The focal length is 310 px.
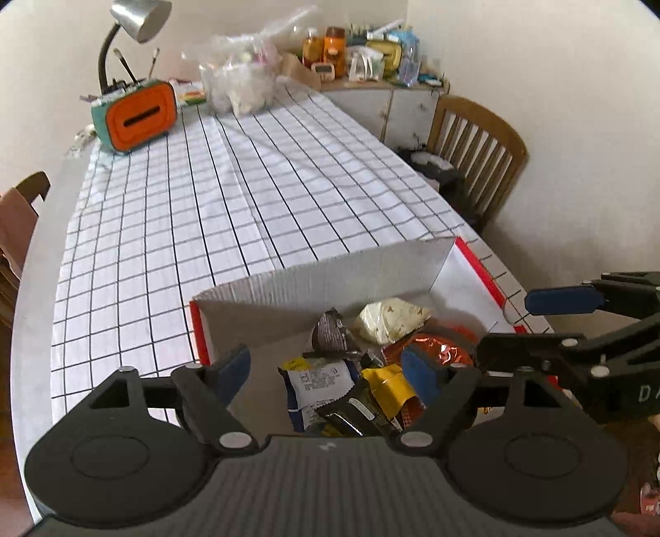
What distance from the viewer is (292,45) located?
0.89m

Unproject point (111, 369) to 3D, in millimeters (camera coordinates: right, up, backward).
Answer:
(-253, -110, -288)

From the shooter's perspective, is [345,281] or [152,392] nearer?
[152,392]

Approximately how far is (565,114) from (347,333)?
0.95m

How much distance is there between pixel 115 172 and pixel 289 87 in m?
0.62

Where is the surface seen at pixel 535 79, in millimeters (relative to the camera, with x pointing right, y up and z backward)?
(670, 627, -671)

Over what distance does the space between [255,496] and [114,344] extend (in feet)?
1.20

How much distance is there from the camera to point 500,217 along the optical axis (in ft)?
3.48

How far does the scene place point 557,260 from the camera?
0.87 m

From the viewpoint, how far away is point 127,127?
530 millimetres

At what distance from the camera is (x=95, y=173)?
526 mm

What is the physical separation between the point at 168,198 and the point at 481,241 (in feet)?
1.79

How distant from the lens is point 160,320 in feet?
1.11

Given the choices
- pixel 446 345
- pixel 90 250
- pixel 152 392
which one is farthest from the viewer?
pixel 90 250

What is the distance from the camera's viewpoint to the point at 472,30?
77.4 cm

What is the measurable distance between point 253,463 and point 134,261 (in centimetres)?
43.4

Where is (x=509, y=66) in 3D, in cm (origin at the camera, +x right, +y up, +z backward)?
(62.1, 71.0, -73.2)

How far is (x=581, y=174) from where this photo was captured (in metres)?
0.67

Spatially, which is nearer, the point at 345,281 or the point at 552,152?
the point at 345,281

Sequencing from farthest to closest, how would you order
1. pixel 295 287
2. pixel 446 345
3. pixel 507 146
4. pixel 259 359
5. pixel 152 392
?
1. pixel 507 146
2. pixel 259 359
3. pixel 295 287
4. pixel 446 345
5. pixel 152 392

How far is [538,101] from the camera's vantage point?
0.70 metres

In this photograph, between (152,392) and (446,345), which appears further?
(446,345)

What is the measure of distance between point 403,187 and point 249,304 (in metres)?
0.40
